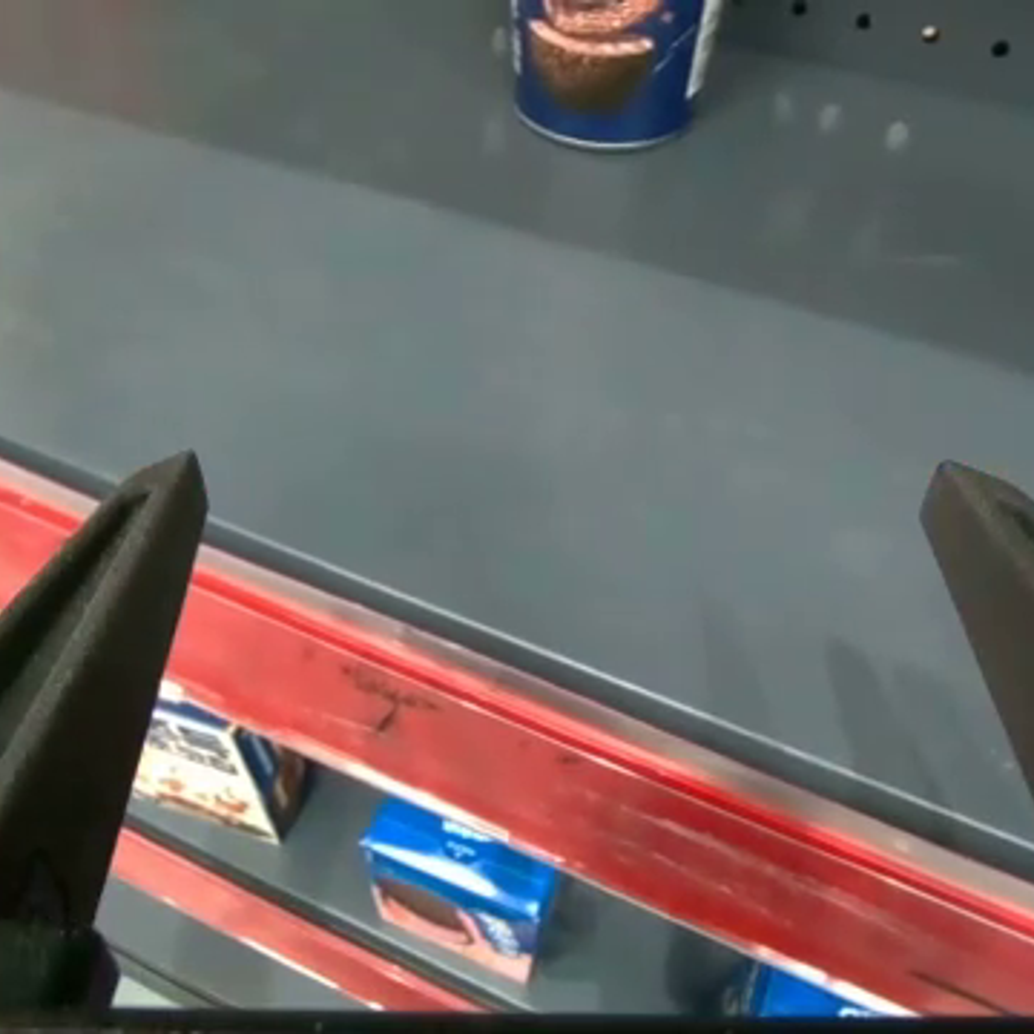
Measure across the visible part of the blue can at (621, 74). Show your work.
Real size ≈ 6.0 cm
Opposite edges: (515, 74), (702, 74)
Size in pixels = 702 − 515 = 187 px
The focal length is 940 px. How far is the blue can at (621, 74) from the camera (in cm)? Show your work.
Depth = focal length × real size ÷ size in pixels = 940 × 6.0 ÷ 187 = 30.2 cm
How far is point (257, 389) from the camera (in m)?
0.245
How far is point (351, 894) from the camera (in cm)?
53.3
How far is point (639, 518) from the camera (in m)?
0.221
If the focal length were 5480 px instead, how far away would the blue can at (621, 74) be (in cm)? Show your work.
Depth = focal length × real size ÷ size in pixels = 5480 × 6.0 ÷ 187 = 175.8 cm
